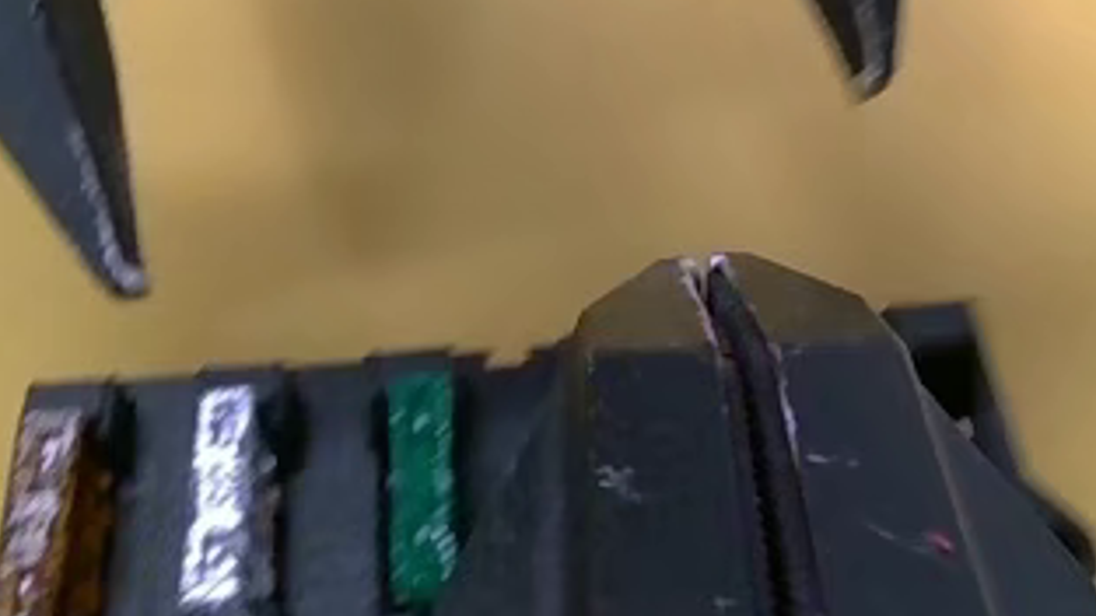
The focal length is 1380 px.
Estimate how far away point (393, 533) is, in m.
0.113
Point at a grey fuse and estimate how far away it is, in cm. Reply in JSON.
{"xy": [229, 467], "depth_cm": 11.5}
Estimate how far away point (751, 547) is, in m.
0.064
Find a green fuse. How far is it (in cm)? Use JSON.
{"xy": [418, 495], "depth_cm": 11.3}
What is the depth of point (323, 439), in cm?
12.1
